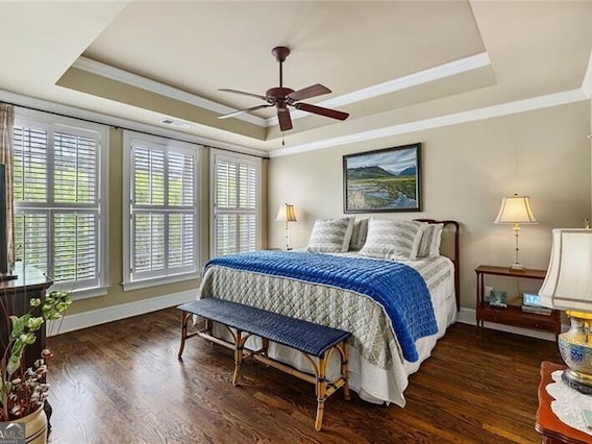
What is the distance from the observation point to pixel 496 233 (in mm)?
3503

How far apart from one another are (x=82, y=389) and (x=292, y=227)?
3.64 m

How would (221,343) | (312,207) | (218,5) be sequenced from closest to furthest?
(218,5), (221,343), (312,207)

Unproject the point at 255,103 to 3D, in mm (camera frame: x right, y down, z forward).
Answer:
(-520, -1529, 4141)

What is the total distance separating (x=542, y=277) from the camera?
9.59ft

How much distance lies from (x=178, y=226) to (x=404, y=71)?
3.36m

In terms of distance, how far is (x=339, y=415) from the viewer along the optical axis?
2.00m

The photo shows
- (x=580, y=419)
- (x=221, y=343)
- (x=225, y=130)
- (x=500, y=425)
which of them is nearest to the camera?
(x=580, y=419)

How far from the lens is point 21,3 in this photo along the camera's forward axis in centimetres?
185

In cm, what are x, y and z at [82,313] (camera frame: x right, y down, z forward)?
(-236, 101, 354)

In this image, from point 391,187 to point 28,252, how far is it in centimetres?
412

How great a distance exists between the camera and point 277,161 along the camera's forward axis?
5611 mm

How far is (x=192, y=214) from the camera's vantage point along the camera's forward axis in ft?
15.0

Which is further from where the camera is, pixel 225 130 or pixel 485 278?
pixel 225 130

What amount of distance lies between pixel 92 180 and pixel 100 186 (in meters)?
0.10

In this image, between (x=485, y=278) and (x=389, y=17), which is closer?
(x=389, y=17)

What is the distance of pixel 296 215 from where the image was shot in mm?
5317

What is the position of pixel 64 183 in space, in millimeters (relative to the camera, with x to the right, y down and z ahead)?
(-2484, -408, 3419)

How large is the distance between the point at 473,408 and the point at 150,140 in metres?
4.26

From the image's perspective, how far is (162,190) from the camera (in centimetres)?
421

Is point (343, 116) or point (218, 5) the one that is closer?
point (218, 5)

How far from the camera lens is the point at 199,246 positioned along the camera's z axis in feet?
15.3

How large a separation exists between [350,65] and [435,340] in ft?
8.87
